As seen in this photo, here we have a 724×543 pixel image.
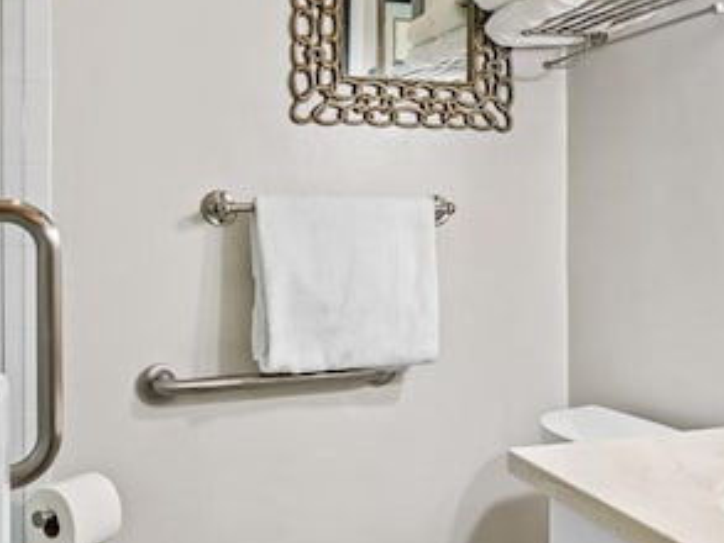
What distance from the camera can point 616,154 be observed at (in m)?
1.78

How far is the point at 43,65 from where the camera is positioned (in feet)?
5.16

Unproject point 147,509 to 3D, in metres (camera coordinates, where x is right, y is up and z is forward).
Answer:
(-0.41, -0.46, 1.67)

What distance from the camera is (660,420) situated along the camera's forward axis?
1.64m

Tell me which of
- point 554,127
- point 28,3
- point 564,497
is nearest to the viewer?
point 564,497

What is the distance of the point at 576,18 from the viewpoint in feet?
5.40

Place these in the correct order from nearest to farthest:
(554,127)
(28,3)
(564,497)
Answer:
1. (564,497)
2. (28,3)
3. (554,127)

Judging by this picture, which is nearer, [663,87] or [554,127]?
[663,87]

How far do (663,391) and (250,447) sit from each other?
0.83 metres

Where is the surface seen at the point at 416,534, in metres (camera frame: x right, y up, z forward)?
(0.12, -0.57, 1.86)

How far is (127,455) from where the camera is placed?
1657 mm

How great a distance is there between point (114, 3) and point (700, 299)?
1.23m

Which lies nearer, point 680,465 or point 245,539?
point 680,465

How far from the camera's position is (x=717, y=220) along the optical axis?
1.48 metres

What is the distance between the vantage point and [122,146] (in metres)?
1.64

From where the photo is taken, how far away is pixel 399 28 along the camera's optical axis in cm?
184

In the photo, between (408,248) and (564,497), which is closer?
(564,497)

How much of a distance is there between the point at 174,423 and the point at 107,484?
20 centimetres

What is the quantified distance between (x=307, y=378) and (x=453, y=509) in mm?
463

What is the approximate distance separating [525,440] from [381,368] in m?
0.41

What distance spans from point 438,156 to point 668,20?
1.81ft

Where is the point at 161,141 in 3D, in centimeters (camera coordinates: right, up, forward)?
(-38, 25, 167)

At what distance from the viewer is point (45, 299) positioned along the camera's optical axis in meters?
0.88
